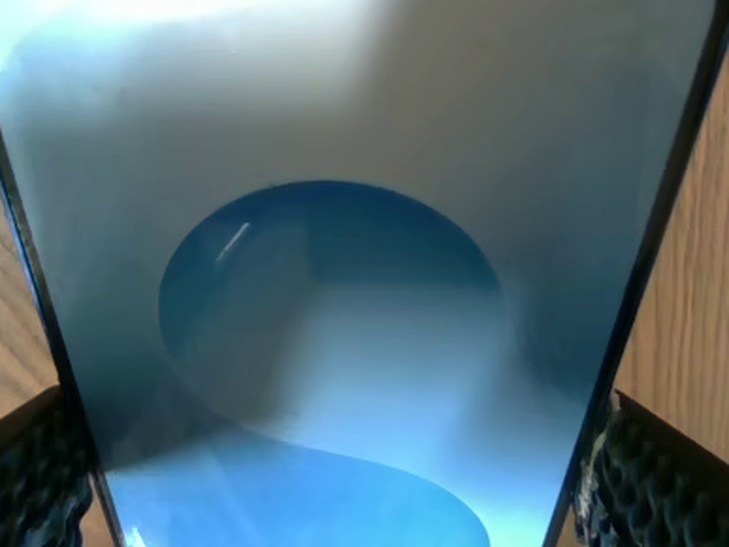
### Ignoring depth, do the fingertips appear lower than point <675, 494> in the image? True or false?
false

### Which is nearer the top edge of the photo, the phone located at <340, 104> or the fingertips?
the phone located at <340, 104>

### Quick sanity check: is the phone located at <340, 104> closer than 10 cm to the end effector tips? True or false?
true

